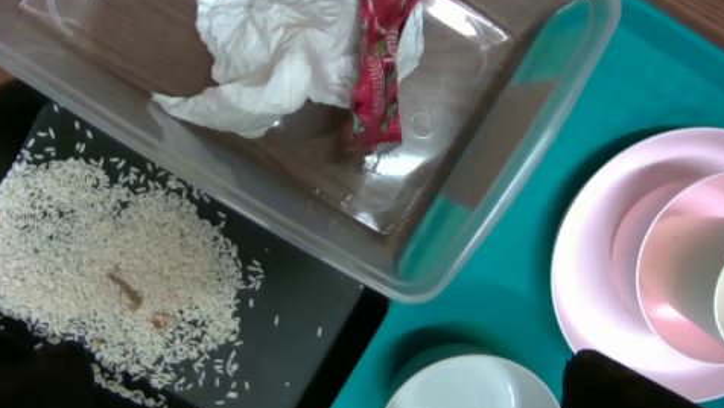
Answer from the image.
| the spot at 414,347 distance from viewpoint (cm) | 35.2 |
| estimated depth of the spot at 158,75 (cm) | 31.1 |
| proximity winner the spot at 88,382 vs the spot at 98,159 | spot at 88,382 |
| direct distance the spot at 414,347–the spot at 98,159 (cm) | 25.1 |
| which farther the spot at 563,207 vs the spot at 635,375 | spot at 563,207 |
